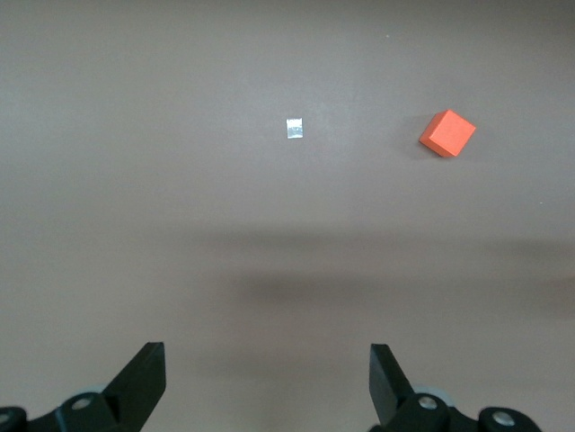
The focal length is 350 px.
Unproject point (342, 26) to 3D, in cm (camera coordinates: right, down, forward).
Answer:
(7.9, -29.2, 52.3)

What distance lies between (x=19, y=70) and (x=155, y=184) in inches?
10.91

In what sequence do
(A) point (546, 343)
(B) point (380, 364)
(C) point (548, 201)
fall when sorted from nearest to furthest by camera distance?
(B) point (380, 364) → (C) point (548, 201) → (A) point (546, 343)

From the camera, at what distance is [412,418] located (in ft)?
0.321

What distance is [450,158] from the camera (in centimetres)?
54.9

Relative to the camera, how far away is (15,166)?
57.7cm

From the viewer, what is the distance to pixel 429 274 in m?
0.580

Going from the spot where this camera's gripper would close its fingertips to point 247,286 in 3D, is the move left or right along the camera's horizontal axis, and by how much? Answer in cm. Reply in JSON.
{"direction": "left", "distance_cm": 6.3}

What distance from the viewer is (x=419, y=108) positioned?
21.20 inches

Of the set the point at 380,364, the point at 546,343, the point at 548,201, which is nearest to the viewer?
the point at 380,364

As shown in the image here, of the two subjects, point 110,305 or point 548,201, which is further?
point 110,305

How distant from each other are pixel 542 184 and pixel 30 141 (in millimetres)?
835

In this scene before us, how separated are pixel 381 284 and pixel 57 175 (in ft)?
1.877

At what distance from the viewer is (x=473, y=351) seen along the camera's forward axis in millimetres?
599

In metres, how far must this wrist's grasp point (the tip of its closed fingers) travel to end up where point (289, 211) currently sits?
0.415

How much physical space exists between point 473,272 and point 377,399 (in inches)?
20.53

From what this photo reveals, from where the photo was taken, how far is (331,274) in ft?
1.925

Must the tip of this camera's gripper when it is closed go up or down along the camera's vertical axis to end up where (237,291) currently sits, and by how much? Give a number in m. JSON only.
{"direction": "down", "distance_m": 0.060}

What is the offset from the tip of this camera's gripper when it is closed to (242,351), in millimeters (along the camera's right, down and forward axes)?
(-75, 171, 451)

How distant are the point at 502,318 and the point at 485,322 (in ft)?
0.095

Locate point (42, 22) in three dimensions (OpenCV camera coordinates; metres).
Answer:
(-0.385, -0.306, 0.539)

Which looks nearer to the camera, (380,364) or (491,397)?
(380,364)

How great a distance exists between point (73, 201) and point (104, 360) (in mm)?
292

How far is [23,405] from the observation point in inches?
25.58

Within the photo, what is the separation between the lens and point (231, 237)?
58.3 cm

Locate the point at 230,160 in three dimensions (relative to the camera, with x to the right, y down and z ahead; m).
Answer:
(-0.097, -0.095, 0.562)

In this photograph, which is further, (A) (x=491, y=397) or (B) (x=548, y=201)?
(A) (x=491, y=397)
